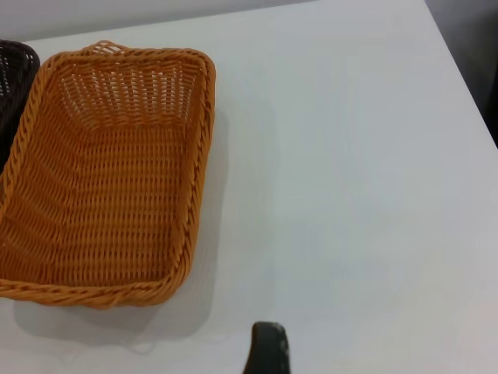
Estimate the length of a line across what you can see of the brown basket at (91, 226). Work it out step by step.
Actual size: about 19.6 cm
Edges: (8, 160), (202, 189)
Size in the image = sqrt((202 - 8)^2 + (189 - 160)^2) = 196 px
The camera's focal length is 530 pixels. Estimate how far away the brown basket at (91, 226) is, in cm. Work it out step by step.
Depth = focal length * actual size / size in the image = 530 * 19.6 / 196 = 53.0 cm
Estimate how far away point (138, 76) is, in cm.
59.9
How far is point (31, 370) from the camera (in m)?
0.488
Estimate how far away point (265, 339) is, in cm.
11.6
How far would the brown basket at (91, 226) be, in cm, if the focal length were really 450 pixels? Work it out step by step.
Depth = focal length * actual size / size in the image = 450 * 19.6 / 196 = 45.0 cm
